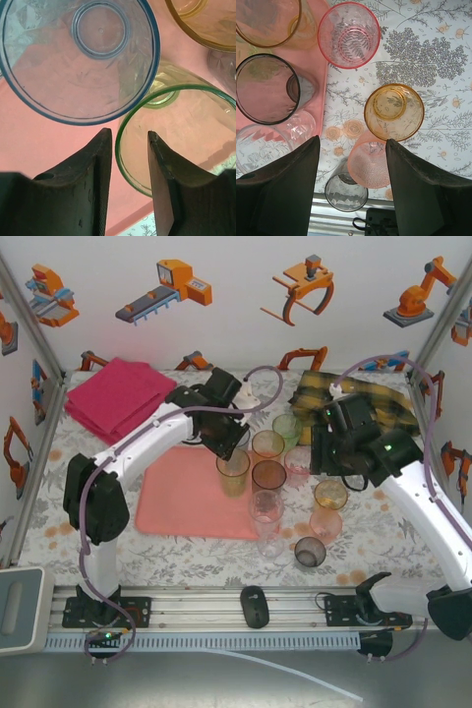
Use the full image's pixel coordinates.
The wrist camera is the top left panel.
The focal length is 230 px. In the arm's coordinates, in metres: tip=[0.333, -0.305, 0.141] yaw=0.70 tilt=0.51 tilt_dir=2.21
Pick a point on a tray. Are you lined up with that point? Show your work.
Tray: at (13, 143)
Where the gripper would land: (129, 134)
Gap right in the image ≈ -0.147 m
Gap up in the image ≈ -0.078 m
Image right, in the arm's axes = (cos(yaw), sin(yaw)) = (cos(0.70), sin(0.70)) = (0.765, 0.644)
Image up, in the arm's axes = (-sin(yaw), cos(yaw)) = (-0.644, 0.765)
Move = gap right × image right + gap up × image up = -0.147 × (0.765, 0.644) + (-0.078) × (-0.644, 0.765) = (-0.062, -0.154) m
Goal = tip + move = (0.333, -0.305) + (-0.062, -0.154) = (0.271, -0.459) m
Length of the move = √((-0.062)² + (-0.154)²) = 0.166 m
Lined up (within 0.02 m)? 0.166 ≥ 0.02, so no
